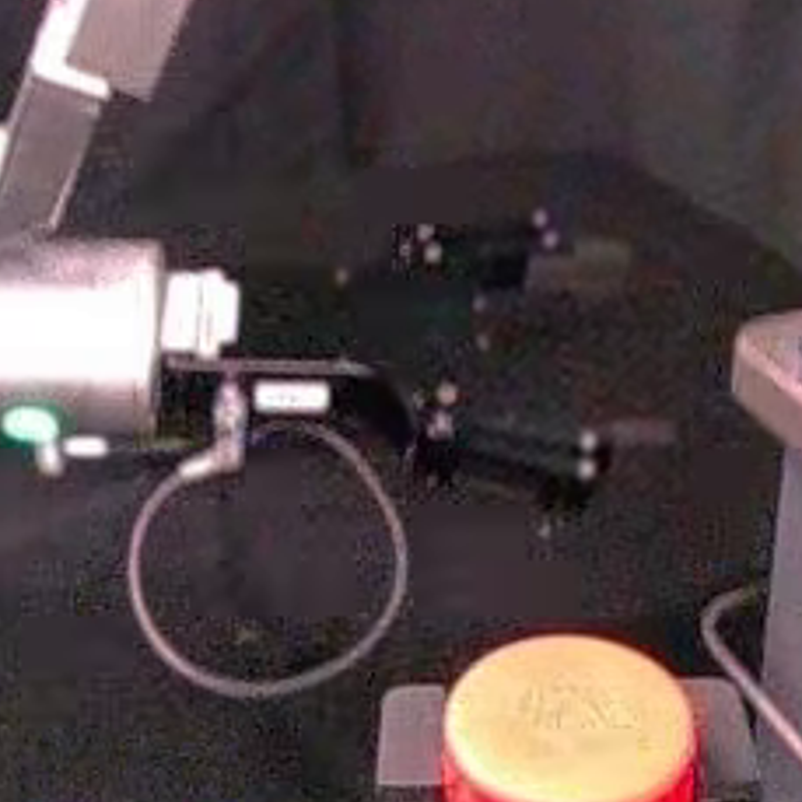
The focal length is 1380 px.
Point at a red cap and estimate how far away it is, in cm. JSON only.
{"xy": [565, 775], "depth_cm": 12.7}
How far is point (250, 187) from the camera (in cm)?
87.6
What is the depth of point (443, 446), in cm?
39.3
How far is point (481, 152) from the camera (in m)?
0.93
